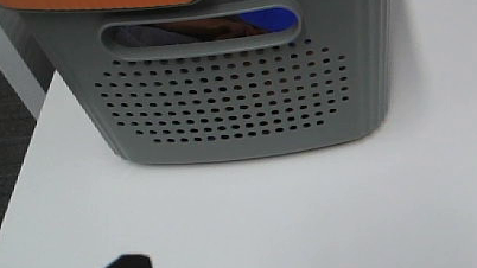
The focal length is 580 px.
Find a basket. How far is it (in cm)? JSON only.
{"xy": [300, 88], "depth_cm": 40.3}
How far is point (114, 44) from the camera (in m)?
0.361
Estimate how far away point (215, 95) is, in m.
0.398
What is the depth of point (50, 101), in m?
0.534
